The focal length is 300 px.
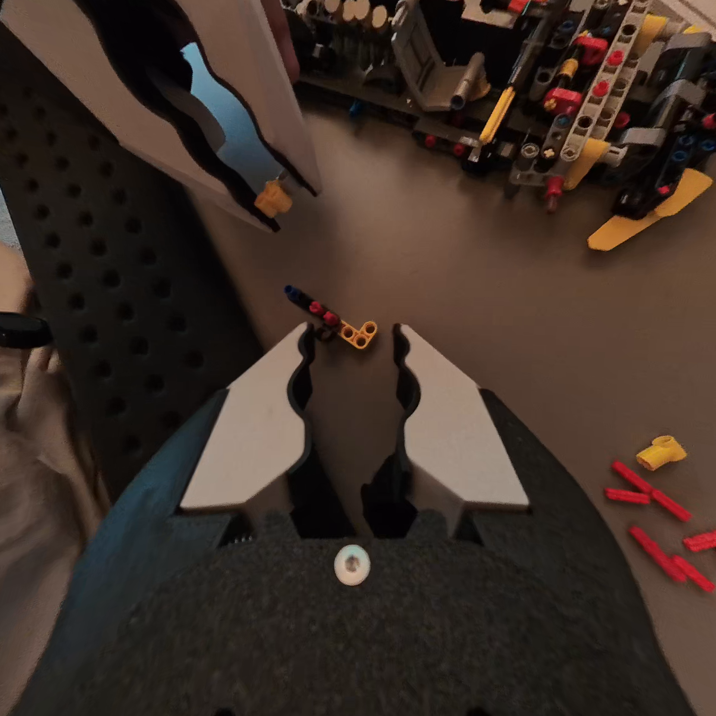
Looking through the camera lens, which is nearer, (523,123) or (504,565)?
(504,565)

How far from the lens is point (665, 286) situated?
140 mm

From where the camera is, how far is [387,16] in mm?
138

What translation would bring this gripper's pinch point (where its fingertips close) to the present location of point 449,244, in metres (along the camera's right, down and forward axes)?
(0.049, -0.045, 0.006)

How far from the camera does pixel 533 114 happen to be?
149 millimetres

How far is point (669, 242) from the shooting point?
0.468 ft

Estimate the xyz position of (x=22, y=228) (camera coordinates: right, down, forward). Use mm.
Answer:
(-196, -76, 176)

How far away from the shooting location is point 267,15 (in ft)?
0.359

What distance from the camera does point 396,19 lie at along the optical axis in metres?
0.126

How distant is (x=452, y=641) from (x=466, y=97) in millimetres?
194

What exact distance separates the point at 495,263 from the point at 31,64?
19.7 cm

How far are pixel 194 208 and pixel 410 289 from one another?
0.142 meters

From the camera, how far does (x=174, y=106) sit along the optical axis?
0.420 ft

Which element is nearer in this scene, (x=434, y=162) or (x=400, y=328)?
(x=400, y=328)

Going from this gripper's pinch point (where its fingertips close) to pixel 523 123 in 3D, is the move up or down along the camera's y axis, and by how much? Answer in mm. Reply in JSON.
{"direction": "up", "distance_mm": 102}

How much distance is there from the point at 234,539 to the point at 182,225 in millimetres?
171

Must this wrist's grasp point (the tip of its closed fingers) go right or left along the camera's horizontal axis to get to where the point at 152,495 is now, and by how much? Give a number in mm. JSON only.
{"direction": "left", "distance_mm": 43}

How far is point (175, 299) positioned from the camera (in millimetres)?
155

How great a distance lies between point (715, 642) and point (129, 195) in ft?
1.123

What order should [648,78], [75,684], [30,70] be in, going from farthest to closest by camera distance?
[648,78]
[30,70]
[75,684]

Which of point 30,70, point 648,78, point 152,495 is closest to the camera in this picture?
point 152,495

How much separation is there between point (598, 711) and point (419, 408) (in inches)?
2.29

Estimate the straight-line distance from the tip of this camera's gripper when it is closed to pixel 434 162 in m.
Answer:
0.103

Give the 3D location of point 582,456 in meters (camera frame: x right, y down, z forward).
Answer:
(0.102, 0.045, 0.136)

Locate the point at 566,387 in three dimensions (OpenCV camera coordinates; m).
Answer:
(0.098, 0.014, 0.141)

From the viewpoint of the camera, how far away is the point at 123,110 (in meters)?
0.109

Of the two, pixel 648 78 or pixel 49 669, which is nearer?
pixel 49 669
